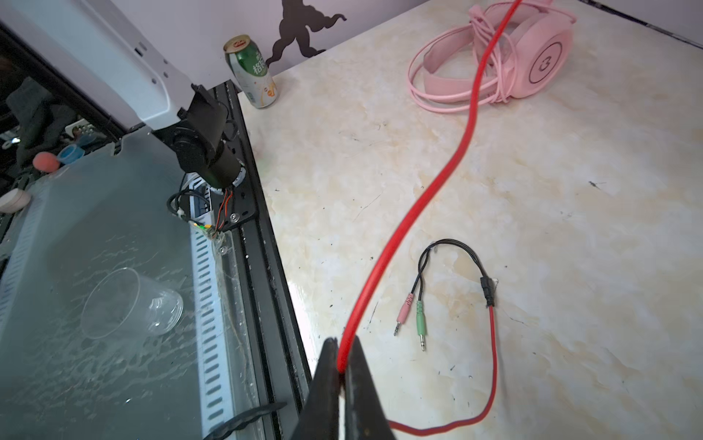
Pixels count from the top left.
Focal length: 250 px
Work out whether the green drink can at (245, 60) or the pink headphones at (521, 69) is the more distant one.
Of the green drink can at (245, 60) and the pink headphones at (521, 69), the camera is farther from the green drink can.

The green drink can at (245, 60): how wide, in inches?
In reality, the green drink can at (245, 60) is 2.5in wide.

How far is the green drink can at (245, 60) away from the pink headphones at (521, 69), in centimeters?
Measured point to point, the green drink can at (245, 60) and the pink headphones at (521, 69) are 44.9cm apart.

